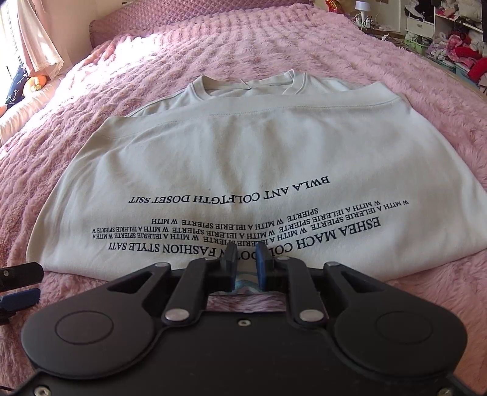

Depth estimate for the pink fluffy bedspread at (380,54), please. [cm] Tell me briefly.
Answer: The depth is 44.6 centimeters.
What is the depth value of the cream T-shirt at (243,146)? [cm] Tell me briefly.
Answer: Its depth is about 21.2 centimeters.
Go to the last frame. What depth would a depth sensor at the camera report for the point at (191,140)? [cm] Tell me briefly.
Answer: 23.6 centimeters or so.
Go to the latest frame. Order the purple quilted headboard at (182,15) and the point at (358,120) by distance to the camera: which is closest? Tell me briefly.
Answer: The point at (358,120) is the nearer one.
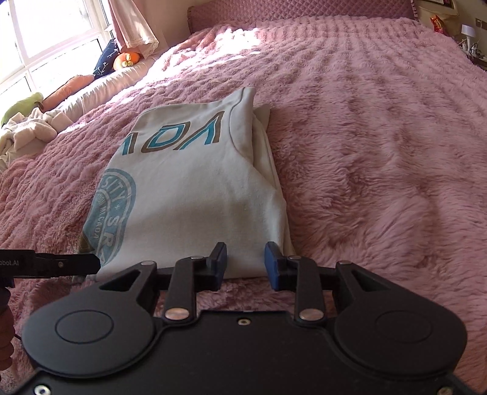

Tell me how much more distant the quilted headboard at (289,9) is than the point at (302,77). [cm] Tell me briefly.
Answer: Estimated 89.8 centimeters.
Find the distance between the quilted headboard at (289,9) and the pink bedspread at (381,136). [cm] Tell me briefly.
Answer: Approximately 184.4 centimeters.
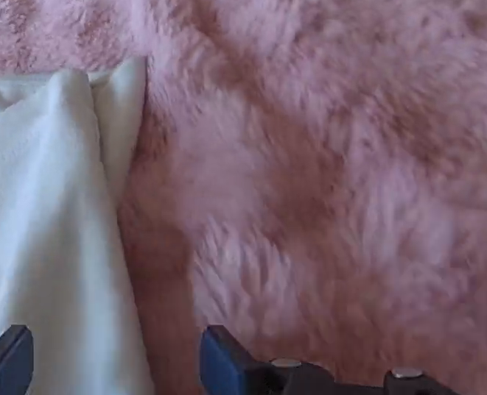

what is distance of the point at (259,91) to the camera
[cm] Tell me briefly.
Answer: Estimated at 24.8 centimeters.
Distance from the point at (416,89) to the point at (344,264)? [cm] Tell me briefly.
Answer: 8.3 centimeters
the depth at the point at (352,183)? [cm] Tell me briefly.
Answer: I'd say 19.4 centimeters.
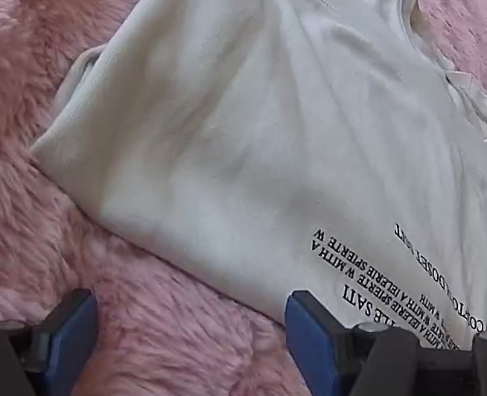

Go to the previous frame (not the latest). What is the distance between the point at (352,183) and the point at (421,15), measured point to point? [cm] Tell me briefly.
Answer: About 10.1 centimeters, straight-line.
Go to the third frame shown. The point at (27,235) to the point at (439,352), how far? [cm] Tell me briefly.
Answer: 15.7 centimeters or so.
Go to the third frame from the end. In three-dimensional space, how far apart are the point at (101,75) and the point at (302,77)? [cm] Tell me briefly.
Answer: About 166.2 centimeters, straight-line.
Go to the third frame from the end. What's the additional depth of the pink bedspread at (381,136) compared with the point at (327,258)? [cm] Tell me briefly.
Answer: 7.3 centimeters behind.
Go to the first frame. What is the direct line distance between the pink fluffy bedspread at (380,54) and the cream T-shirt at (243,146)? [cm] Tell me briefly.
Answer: Around 55.0 centimeters, point to point.
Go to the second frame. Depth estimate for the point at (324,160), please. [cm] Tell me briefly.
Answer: It's roughly 21.0 centimeters from the lens.
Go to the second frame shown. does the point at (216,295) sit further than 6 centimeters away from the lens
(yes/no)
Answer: Yes
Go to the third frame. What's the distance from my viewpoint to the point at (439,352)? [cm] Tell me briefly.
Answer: Around 14.6 centimeters.
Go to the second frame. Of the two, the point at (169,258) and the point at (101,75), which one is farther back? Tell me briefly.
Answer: That would be the point at (101,75).
